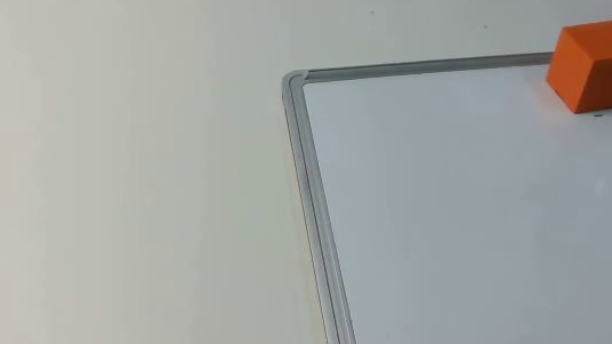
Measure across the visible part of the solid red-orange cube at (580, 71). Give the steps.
Actual size ≈ 6.7 cm
Opposite edges: (580, 25), (580, 112)
Size in pixels = 112 - 25 = 87 px
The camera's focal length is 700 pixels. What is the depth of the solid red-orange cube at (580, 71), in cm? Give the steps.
Distance = focal length · actual size / size in pixels = 700 · 6.7 / 87 = 53.9 cm
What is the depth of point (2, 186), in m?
0.533
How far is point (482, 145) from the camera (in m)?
0.543
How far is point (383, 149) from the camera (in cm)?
54.4
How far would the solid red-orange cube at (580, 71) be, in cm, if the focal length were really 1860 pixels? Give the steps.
Distance = focal length · actual size / size in pixels = 1860 · 6.7 / 87 = 143.2 cm
